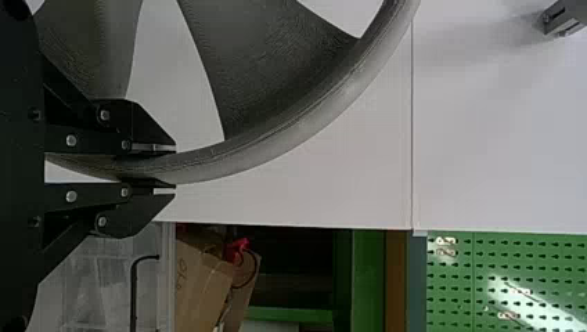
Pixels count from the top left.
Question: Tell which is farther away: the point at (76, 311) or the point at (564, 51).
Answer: the point at (76, 311)

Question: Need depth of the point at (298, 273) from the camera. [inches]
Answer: 54.6 inches

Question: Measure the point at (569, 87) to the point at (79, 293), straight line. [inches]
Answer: 42.2 inches

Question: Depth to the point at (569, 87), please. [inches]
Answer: 16.1 inches

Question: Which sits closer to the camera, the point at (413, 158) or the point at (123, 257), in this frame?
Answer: the point at (413, 158)

